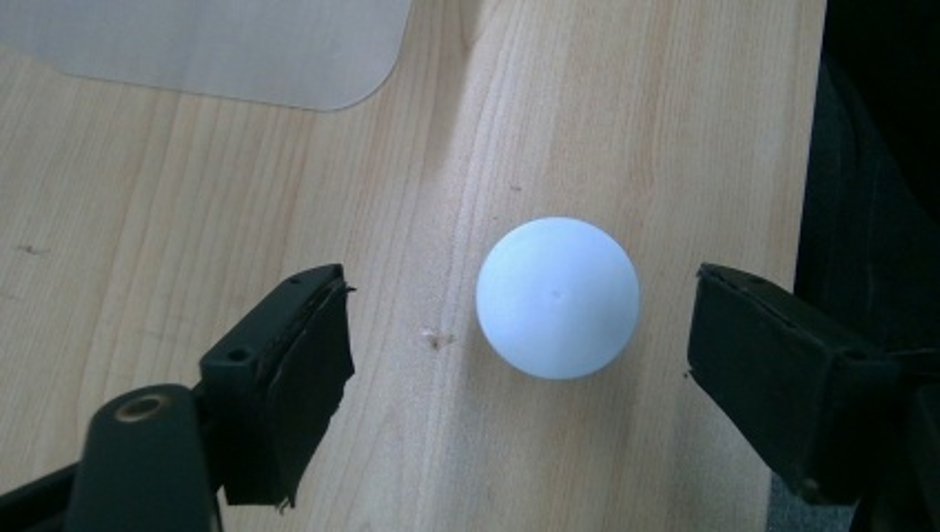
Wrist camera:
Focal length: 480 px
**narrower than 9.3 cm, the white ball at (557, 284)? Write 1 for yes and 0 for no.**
1

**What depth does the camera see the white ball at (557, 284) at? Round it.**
Looking through the camera, the white ball at (557, 284) is about 0.12 m away.

